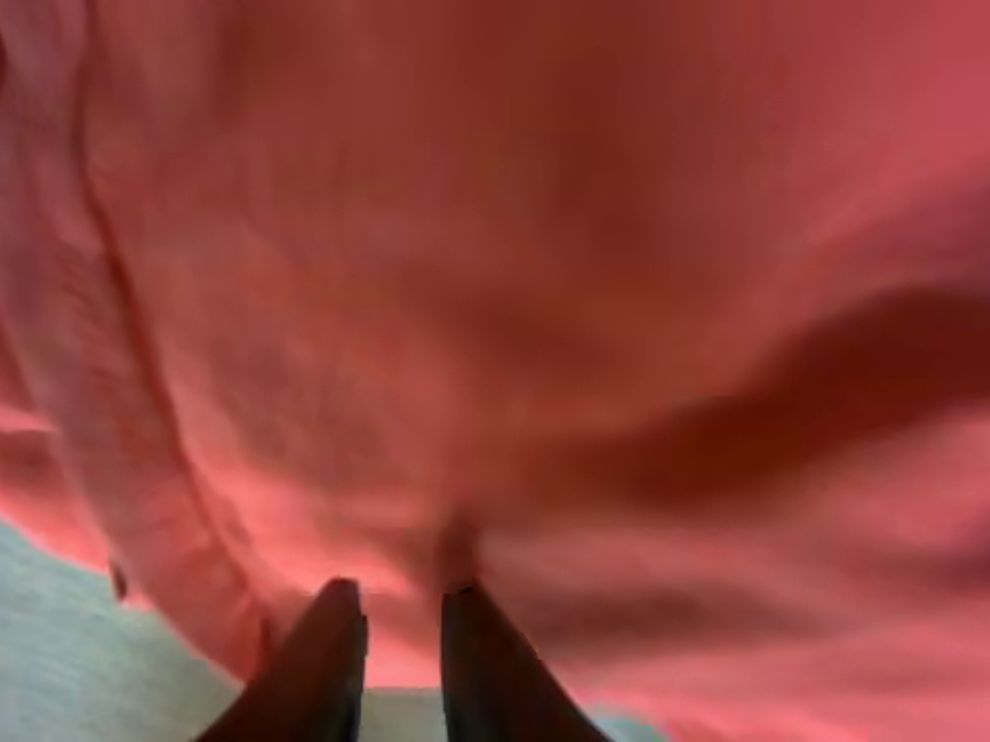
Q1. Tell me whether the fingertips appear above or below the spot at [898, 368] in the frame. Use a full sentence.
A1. The fingertips appear below the spot at [898, 368] in the frame.

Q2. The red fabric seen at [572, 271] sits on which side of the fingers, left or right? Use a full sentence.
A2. With respect to the fingers, the red fabric seen at [572, 271] is located on the right.

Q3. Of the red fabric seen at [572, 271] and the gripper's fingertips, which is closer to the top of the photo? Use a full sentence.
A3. The red fabric seen at [572, 271] is nearer the top of the photo than the gripper's fingertips.

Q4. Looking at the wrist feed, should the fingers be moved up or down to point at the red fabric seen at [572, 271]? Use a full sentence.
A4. In the gripper's camera frame, the direction toward the red fabric seen at [572, 271] is up.

